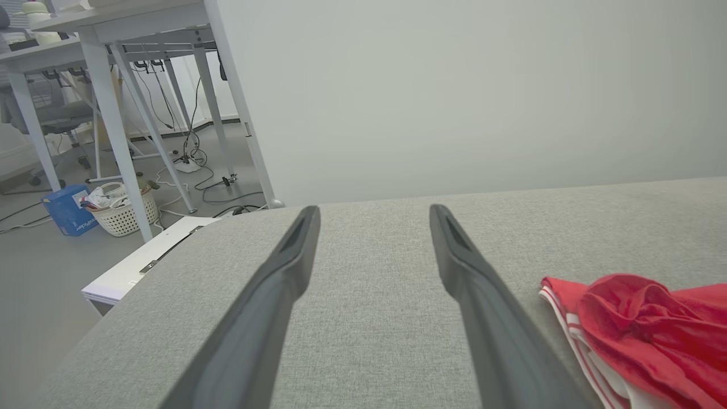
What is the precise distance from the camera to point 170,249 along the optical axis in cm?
74.7

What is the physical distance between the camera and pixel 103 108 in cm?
82.2

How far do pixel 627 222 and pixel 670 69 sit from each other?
427 mm

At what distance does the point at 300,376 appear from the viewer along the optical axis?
8.46 inches

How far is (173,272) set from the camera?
361 millimetres

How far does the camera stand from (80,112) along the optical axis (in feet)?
6.295

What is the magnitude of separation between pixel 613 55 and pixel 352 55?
0.496 metres

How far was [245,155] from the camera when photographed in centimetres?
200.4

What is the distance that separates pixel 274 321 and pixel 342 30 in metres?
0.591

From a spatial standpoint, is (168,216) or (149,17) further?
(168,216)

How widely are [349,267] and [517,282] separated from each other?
17.1 cm

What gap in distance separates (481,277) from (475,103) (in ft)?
1.905

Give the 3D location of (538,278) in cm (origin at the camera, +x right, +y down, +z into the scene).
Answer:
(16.8, 8.0, 26.3)

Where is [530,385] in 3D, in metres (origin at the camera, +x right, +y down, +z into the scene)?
(0.032, 0.036, 0.051)

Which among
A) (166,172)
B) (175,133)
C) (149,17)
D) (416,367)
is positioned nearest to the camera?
(416,367)

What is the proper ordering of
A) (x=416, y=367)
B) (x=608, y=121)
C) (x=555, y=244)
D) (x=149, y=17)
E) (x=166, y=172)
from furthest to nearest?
(x=166, y=172) > (x=149, y=17) > (x=608, y=121) > (x=555, y=244) > (x=416, y=367)

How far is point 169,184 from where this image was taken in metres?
1.707

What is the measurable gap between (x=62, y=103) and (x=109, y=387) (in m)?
2.798

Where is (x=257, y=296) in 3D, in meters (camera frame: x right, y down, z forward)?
(-0.025, 0.024, 0.066)

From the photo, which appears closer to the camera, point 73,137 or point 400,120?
point 400,120

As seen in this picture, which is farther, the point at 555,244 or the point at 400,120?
the point at 400,120

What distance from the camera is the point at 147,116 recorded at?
1.142 meters

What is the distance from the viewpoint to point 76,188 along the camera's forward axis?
132.0cm
